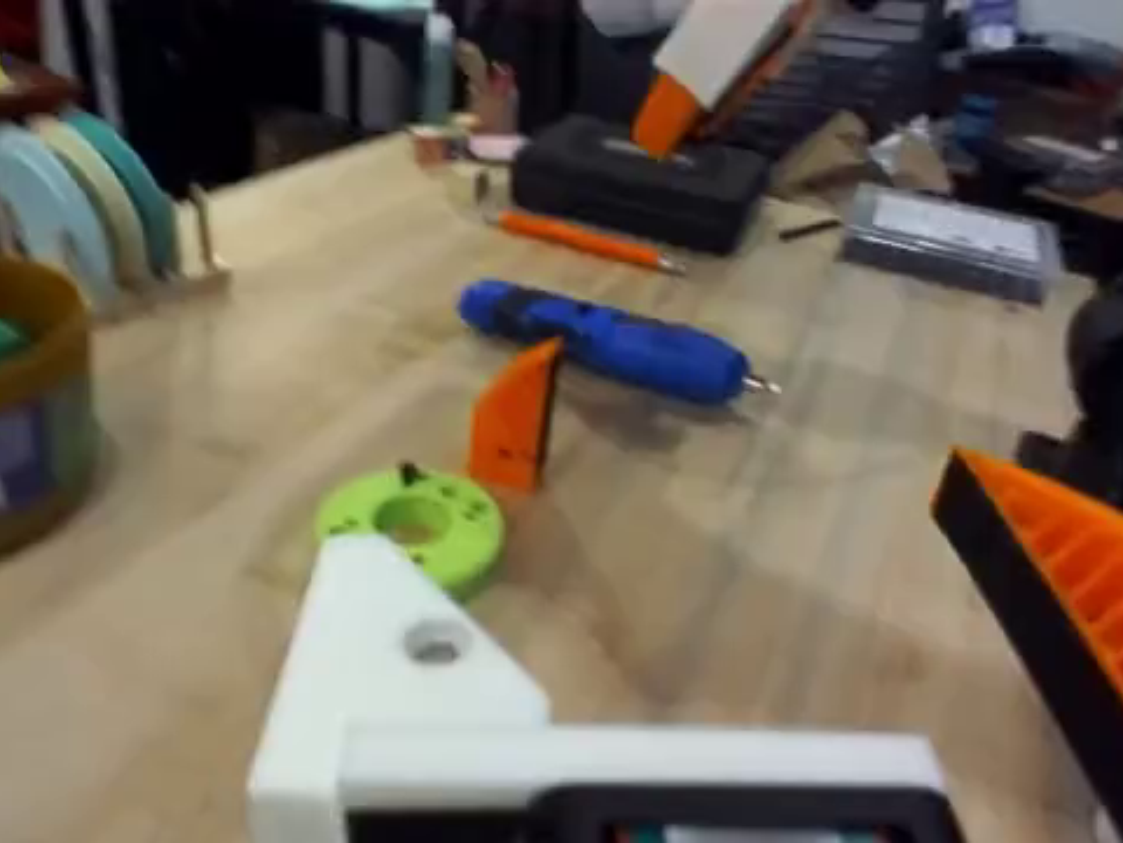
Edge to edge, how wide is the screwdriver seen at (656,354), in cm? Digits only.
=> 4.1
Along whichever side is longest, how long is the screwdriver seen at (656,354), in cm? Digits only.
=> 22.8
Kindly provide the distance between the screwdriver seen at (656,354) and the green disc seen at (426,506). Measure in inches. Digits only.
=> 7.8
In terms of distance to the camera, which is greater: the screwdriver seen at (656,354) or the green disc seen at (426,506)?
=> screwdriver
